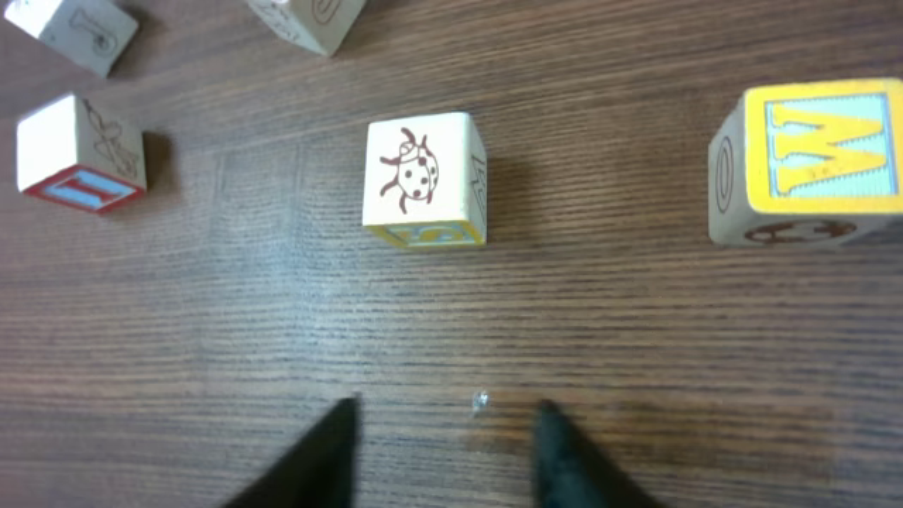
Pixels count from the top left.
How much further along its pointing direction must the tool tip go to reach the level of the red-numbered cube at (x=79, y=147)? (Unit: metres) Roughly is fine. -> 0.09 metres
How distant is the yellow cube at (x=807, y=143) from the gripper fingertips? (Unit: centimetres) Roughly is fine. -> 10 centimetres
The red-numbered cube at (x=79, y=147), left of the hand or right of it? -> left
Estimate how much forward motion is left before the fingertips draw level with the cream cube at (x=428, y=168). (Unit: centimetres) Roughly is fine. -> 5 centimetres
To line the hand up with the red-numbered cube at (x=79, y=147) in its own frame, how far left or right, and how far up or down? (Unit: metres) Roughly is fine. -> 0.14 metres to the left, then 0.04 metres up
